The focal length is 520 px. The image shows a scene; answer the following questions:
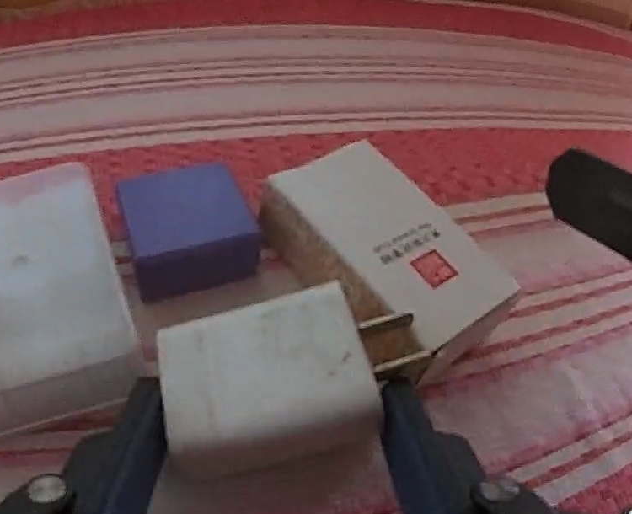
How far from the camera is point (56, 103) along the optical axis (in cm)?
21.2

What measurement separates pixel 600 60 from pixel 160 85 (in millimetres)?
356

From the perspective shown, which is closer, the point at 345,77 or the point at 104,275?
the point at 104,275

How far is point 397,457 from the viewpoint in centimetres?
10.2

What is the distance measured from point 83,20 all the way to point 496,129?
0.252 m

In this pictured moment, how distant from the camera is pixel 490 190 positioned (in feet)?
0.694

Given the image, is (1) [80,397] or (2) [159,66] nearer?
(1) [80,397]

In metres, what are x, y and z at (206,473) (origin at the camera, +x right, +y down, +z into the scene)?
(-0.024, 0.049, 0.107)

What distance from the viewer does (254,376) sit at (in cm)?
11.0

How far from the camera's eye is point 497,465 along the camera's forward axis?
0.131 meters

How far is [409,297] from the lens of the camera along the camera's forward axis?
0.438 feet

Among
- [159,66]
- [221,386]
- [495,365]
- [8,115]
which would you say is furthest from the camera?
[159,66]

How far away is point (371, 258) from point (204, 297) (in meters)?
0.052

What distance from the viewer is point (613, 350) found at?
165mm

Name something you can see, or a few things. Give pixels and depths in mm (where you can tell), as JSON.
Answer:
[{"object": "white plug adapter", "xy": [268, 375], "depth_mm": 110}, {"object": "clear plastic box", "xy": [32, 286]}, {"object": "purple box", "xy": [188, 232], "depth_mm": 146}]

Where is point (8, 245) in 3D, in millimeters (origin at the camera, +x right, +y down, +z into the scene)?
(-85, -3, 125)

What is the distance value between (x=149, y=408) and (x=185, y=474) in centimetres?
1.9

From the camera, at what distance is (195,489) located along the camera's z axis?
11.5 centimetres
